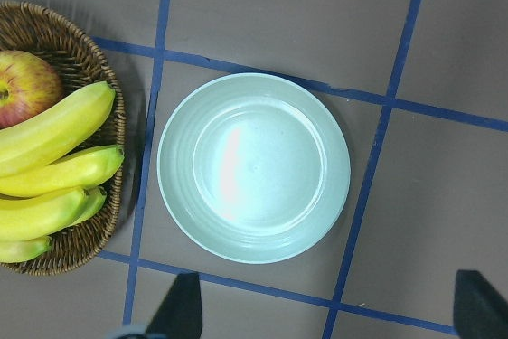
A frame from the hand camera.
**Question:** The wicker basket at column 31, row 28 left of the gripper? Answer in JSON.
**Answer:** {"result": true}

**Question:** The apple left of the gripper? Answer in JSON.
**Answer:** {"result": true}

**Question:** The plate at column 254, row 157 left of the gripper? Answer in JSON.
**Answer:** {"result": true}

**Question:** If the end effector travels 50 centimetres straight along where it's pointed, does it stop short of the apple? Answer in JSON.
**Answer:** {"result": false}

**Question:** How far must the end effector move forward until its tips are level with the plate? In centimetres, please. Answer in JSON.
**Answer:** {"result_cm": 29}

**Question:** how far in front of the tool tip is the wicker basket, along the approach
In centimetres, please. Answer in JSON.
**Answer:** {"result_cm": 28}

